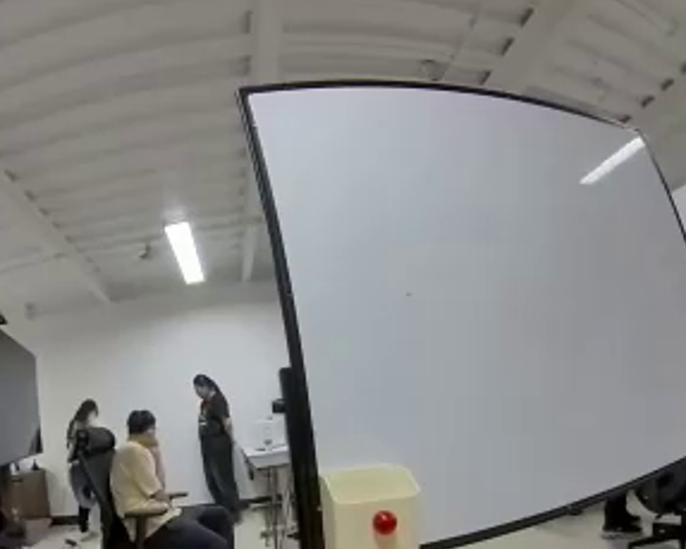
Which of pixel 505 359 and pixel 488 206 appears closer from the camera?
pixel 505 359

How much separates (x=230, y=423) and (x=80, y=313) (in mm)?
2247

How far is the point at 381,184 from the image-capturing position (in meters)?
0.720

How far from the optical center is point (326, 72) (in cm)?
235.4

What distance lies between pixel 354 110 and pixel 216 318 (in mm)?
3586

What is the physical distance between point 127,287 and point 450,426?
413.9cm

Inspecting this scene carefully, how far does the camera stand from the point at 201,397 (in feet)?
10.892

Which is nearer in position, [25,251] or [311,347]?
[311,347]

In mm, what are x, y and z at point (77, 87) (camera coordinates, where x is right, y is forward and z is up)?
(-1324, 1685, 1171)

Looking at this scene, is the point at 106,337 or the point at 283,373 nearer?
the point at 283,373

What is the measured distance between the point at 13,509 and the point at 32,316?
3025mm

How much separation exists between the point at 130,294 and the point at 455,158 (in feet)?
13.091

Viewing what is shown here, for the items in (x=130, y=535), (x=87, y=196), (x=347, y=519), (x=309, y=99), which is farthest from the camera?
(x=87, y=196)

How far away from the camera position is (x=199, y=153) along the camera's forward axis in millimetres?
2588

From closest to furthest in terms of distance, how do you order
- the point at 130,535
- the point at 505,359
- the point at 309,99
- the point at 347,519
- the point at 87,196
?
the point at 347,519
the point at 505,359
the point at 309,99
the point at 130,535
the point at 87,196

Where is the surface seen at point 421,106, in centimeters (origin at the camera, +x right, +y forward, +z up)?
(17.9, 83.6, 36.0)

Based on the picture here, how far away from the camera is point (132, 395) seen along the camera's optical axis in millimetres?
3280

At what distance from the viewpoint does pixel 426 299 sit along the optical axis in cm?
65.3

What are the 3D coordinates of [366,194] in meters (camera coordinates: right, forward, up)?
(0.045, 0.703, 0.143)

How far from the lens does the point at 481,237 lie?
735 millimetres

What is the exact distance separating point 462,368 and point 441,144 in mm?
448

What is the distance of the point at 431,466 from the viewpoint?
21.45 inches

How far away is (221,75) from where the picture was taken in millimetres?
2088
